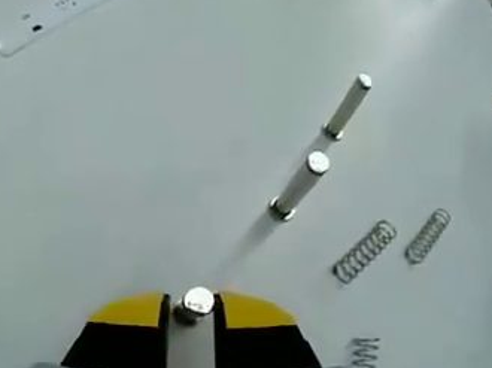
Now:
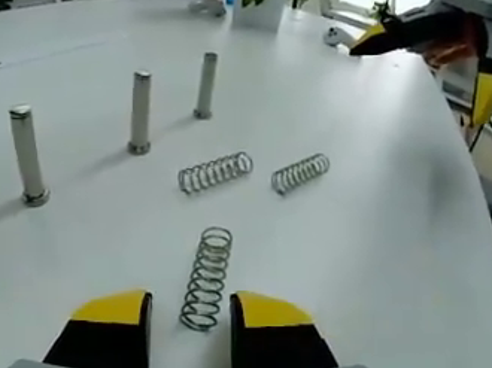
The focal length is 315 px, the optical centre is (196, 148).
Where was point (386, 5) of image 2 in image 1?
out of view
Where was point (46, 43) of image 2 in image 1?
out of view
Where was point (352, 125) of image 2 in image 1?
[455, 133]
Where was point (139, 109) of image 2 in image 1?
[298, 191]
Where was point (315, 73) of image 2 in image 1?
[408, 29]
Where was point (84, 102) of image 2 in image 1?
[185, 110]
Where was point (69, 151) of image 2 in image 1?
[200, 222]
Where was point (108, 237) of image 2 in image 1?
hidden
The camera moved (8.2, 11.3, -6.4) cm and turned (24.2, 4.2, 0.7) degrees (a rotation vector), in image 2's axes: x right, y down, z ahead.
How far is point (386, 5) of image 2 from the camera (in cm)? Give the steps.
Match in image 1: out of view, so can't triangulate
Depth ≈ 225.9 cm
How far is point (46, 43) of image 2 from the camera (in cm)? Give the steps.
Match in image 1: out of view, so can't triangulate
Depth ≈ 45.9 cm
